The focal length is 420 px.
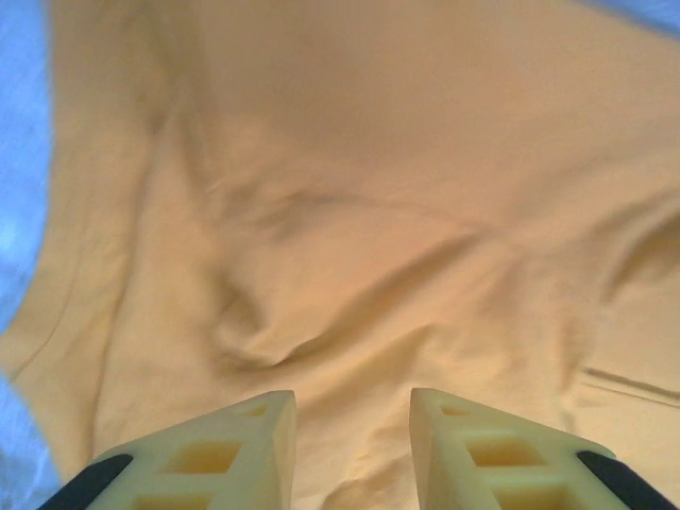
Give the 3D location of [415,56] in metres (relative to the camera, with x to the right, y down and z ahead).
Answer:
(0.029, -0.083, 0.172)

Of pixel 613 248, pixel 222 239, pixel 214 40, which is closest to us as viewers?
pixel 214 40

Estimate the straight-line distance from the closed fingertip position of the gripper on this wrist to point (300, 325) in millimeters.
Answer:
106

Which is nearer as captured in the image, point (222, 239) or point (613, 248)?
point (222, 239)

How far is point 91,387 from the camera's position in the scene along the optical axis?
19.0 centimetres

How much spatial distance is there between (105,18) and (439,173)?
0.145 metres

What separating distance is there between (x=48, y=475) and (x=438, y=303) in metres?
0.206

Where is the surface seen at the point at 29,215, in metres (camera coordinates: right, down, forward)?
(-0.128, -0.016, 0.167)

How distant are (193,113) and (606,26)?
180mm

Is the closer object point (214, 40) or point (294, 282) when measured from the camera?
point (214, 40)

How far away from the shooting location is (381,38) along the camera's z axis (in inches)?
6.63

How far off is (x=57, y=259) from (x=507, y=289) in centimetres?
20.5

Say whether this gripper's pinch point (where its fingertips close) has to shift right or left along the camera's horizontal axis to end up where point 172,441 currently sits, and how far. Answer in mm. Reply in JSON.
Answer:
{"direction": "left", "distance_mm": 30}

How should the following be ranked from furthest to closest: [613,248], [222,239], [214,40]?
[613,248] → [222,239] → [214,40]

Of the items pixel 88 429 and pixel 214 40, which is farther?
pixel 88 429

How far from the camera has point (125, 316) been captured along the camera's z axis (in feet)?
0.602

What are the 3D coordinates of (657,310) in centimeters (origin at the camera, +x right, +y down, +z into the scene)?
(16.8, 3.0, 22.2)

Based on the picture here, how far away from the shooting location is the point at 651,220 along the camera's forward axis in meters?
0.208

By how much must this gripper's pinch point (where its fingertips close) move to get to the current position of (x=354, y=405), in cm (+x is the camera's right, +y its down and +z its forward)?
(0.3, 4.1, 11.9)

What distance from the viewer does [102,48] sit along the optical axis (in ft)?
0.511

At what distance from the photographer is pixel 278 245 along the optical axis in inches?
7.29

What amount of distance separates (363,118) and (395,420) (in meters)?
0.151

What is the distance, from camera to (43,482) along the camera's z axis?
200 millimetres

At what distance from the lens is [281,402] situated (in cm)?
8.2

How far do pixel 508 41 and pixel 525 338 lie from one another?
142 millimetres

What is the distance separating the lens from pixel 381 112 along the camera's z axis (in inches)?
6.94

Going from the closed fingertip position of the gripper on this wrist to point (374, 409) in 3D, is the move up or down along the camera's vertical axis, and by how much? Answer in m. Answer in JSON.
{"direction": "down", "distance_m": 0.044}
